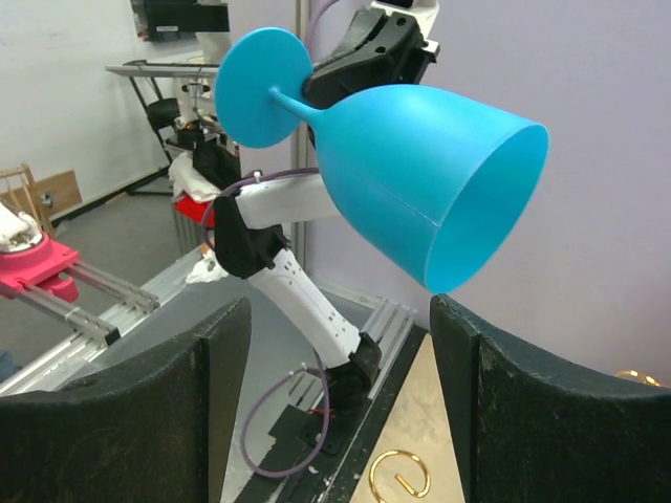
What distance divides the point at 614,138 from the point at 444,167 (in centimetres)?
59.5

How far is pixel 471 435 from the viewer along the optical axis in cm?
10.3

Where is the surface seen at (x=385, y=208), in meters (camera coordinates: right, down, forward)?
(0.017, -0.019, 0.161)

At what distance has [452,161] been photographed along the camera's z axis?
0.471 feet

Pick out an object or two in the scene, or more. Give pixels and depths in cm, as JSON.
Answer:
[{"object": "bowl", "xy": [419, 157], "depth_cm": 15.1}]

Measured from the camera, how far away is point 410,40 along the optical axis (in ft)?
1.05

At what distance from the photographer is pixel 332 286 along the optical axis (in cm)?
98.8

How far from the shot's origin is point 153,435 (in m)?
0.07

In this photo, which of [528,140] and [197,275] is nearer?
[528,140]

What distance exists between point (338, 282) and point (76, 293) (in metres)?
0.61

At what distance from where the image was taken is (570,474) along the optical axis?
62 mm

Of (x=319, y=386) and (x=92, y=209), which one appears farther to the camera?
(x=92, y=209)

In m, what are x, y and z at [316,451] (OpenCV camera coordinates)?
(-0.042, 0.307, 0.649)

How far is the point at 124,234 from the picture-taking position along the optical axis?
8.485ft

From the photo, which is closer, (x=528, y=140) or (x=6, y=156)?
(x=528, y=140)

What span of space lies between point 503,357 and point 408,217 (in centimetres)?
7.5

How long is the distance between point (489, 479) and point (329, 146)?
0.481ft

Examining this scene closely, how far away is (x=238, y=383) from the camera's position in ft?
0.43
